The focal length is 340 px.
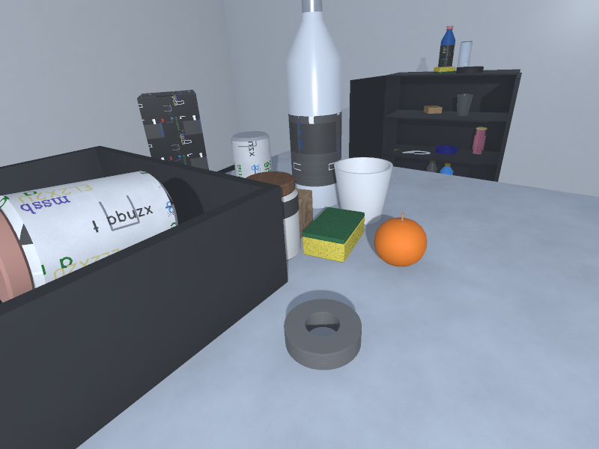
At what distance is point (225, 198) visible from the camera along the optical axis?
1.291ft

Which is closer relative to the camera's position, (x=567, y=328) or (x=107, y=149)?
(x=567, y=328)

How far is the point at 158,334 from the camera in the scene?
271 mm

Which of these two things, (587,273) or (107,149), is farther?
(107,149)

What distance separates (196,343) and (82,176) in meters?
0.402

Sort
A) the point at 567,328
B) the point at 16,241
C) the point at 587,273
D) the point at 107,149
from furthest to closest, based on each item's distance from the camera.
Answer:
the point at 107,149 > the point at 587,273 > the point at 567,328 > the point at 16,241

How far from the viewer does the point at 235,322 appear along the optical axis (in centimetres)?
34.4

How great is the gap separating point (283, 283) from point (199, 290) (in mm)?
122

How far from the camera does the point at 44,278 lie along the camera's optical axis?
239mm

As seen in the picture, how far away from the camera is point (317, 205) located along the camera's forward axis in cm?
59.0

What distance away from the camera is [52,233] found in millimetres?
240

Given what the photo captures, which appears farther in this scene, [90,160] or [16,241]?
[90,160]

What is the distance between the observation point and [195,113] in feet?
1.630

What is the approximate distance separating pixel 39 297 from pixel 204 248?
0.117m

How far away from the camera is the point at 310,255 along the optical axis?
452 mm

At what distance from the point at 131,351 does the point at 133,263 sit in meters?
0.070

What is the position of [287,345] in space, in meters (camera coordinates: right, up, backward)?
(-0.011, -0.108, -0.304)

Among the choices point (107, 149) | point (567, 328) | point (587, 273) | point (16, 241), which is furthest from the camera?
point (107, 149)

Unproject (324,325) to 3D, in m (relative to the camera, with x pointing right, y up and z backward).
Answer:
(0.024, -0.098, -0.332)

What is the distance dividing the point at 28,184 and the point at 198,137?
0.255 meters

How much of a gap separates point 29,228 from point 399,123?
2.064 meters

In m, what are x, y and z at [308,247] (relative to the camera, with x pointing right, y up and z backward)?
(0.011, -0.030, -0.446)

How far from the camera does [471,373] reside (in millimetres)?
278
